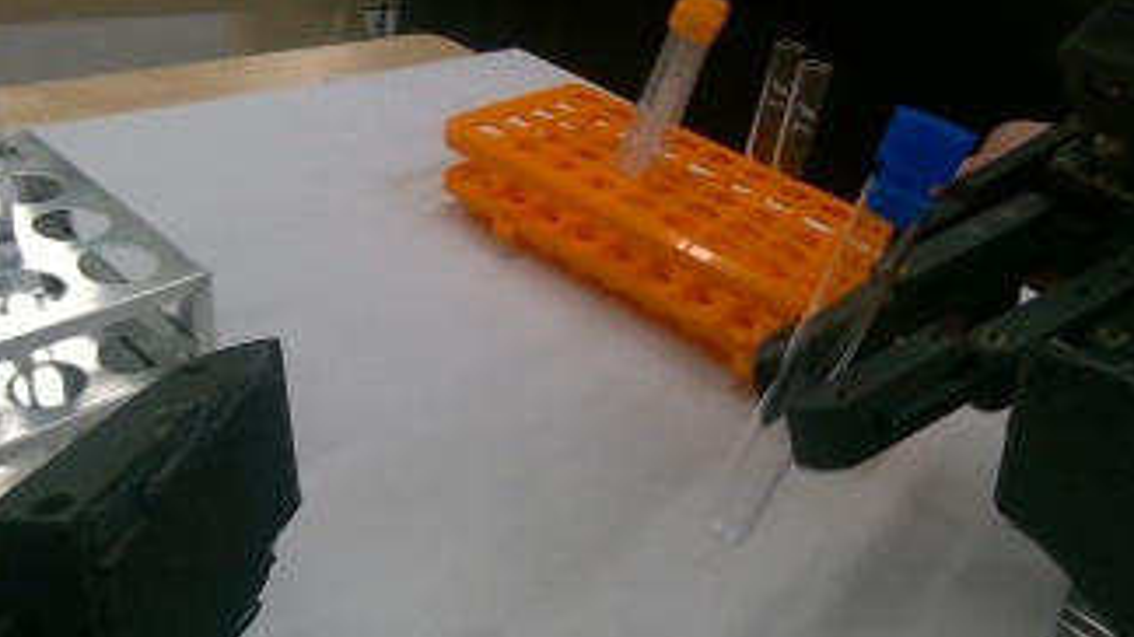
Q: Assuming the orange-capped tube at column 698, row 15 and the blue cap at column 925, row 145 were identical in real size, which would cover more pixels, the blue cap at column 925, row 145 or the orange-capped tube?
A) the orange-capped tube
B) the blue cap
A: B
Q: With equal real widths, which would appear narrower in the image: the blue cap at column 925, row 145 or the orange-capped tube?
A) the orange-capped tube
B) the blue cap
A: A
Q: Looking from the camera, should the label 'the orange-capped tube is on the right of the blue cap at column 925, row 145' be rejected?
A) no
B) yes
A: B
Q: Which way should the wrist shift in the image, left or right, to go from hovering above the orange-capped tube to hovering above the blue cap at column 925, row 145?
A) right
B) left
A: A
